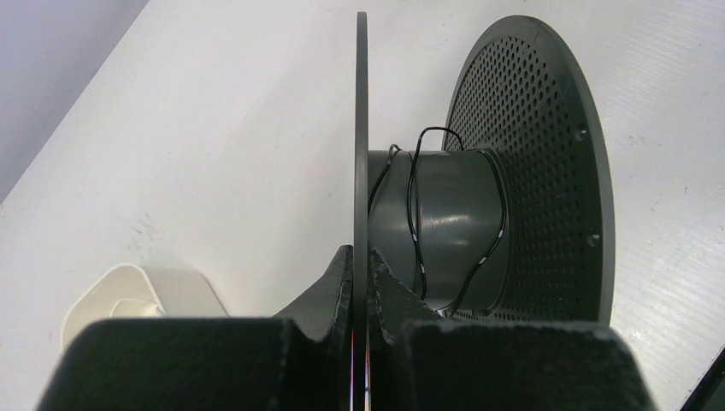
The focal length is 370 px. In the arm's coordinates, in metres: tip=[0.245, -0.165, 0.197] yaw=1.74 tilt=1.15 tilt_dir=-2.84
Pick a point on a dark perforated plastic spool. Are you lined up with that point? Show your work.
Dark perforated plastic spool: pixel (521, 113)
Where the gripper would land if it went straight down: (428, 282)
Gap right in the image ≈ 0.065 m
Gap up in the image ≈ 0.052 m
Image right, in the arm's axes = (cos(yaw), sin(yaw)) = (cos(1.74), sin(1.74)) = (-0.168, 0.986)
Image up, in the arm's axes = (-sin(yaw), cos(yaw)) = (-0.986, -0.168)
Move = gap right · image right + gap up · image up = 0.065 · (-0.168, 0.986) + 0.052 · (-0.986, -0.168) = (-0.062, 0.055) m
New position = tip + move = (0.245, -0.165) + (-0.062, 0.055) = (0.183, -0.110) m
Distance to move = √((-0.062)² + 0.055²) = 0.083 m
Lined up (within 0.02 m)? 0.083 ≥ 0.02, so no
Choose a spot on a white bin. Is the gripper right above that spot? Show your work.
White bin: pixel (137, 291)
Where the gripper would land if it went straight down: (428, 282)
Gap right in the image ≈ -0.272 m
Gap up in the image ≈ -0.007 m
Image right, in the arm's axes = (cos(yaw), sin(yaw)) = (cos(1.74), sin(1.74)) = (-0.168, 0.986)
Image up, in the arm's axes = (-sin(yaw), cos(yaw)) = (-0.986, -0.168)
Move = gap right · image right + gap up · image up = -0.272 · (-0.168, 0.986) + (-0.007) · (-0.986, -0.168) = (0.053, -0.267) m
New position = tip + move = (0.245, -0.165) + (0.053, -0.267) = (0.298, -0.432) m
Distance to move = √(0.053² + (-0.267)²) = 0.272 m
Lined up (within 0.02 m)? 0.272 ≥ 0.02, so no
